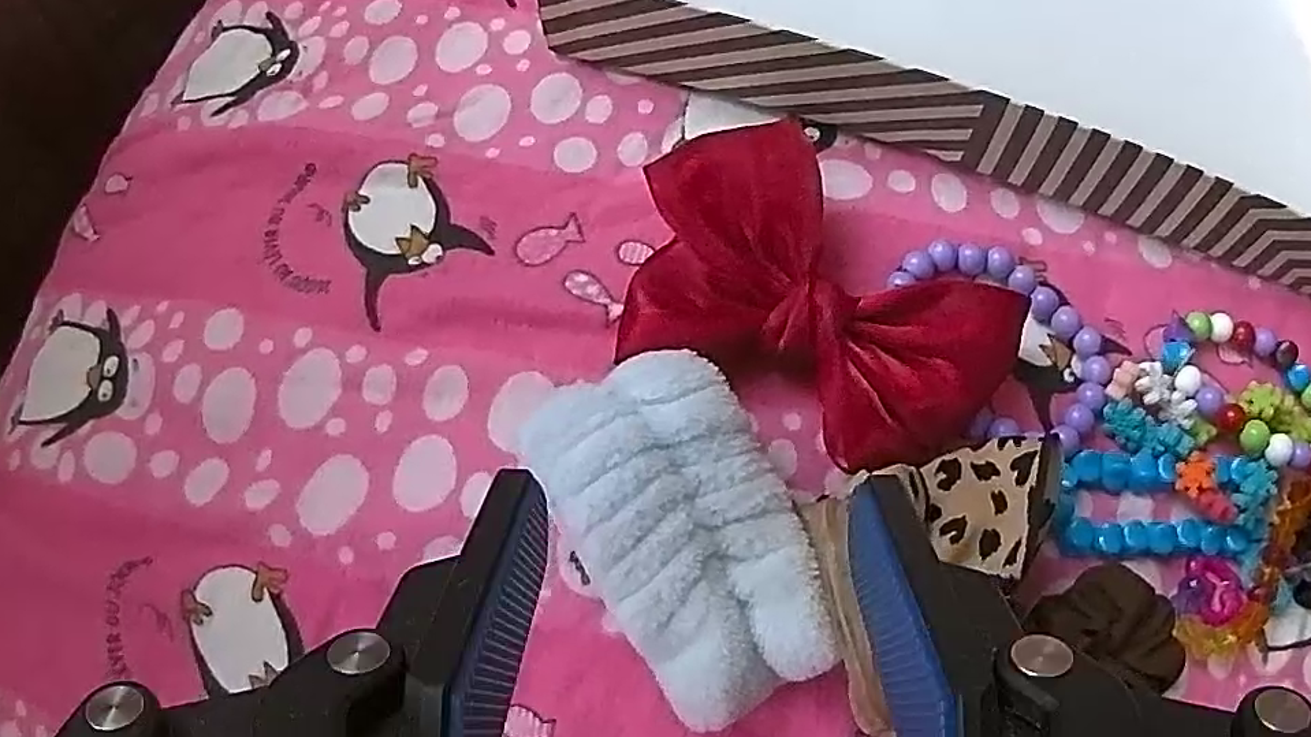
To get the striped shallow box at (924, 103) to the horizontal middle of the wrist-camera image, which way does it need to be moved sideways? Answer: left
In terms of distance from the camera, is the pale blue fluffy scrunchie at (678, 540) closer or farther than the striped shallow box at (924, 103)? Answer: closer
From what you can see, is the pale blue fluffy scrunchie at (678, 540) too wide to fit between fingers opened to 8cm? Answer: no
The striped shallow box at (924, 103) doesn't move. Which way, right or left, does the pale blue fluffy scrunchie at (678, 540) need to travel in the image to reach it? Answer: right
